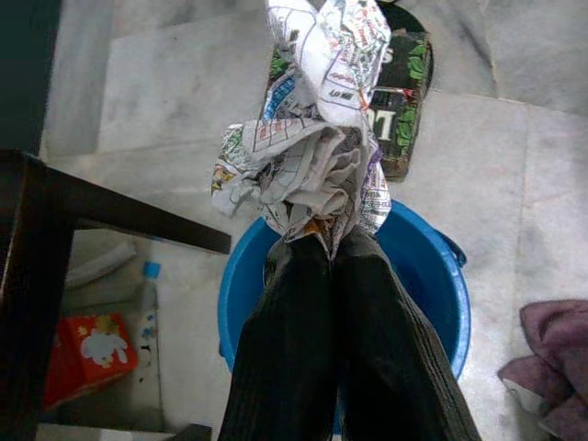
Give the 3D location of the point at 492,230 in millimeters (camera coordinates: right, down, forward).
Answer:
(316, 20, 591)

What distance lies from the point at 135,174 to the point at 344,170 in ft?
2.57

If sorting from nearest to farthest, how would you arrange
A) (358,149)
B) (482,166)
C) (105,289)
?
(358,149) < (482,166) < (105,289)

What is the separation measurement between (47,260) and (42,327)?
0.197 ft

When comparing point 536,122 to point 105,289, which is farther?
point 105,289

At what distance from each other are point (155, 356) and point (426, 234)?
1.869 feet

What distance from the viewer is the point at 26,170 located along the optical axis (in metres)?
0.31

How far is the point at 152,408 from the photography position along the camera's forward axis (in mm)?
690

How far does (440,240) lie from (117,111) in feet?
2.44

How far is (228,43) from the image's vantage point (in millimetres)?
779

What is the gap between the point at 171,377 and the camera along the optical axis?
696 mm

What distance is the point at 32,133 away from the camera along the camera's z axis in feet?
2.74

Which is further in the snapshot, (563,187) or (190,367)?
(190,367)

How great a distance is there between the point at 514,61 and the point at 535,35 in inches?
2.07

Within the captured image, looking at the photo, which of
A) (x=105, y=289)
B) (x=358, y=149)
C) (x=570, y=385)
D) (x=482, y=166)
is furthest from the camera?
(x=105, y=289)

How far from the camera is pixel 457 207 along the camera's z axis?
2.001 feet

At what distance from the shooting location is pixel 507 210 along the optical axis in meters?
0.59

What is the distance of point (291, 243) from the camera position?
78mm

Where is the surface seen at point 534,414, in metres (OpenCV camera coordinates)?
(0.346, 0.285, 0.537)

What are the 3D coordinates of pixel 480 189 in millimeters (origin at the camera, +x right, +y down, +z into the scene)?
(304, -45, 605)

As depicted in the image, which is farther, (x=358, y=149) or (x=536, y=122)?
(x=536, y=122)

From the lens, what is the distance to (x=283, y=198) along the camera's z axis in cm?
8.3

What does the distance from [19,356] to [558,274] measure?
67.5 cm
